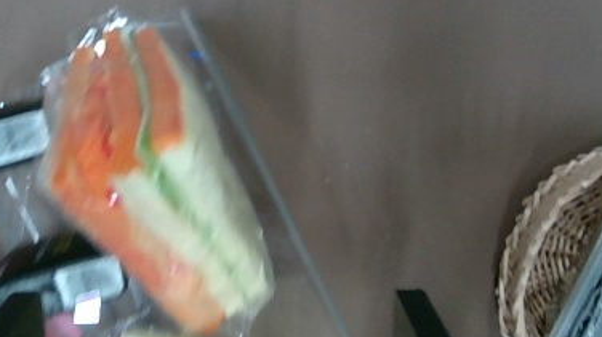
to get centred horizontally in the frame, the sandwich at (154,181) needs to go right.
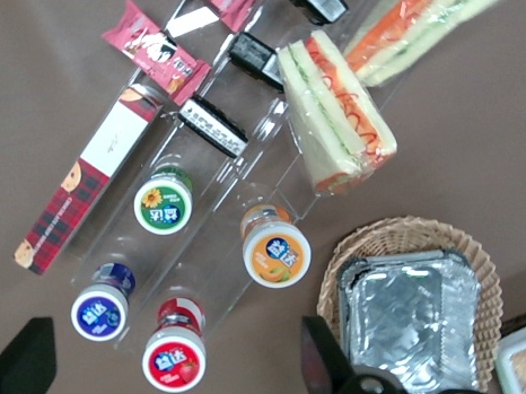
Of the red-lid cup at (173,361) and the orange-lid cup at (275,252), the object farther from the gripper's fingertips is the red-lid cup.
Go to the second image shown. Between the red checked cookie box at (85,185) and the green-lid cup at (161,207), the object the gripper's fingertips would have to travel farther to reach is the red checked cookie box.
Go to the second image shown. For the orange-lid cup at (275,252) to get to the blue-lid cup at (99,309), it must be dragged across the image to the left.
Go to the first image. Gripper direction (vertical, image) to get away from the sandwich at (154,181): down.
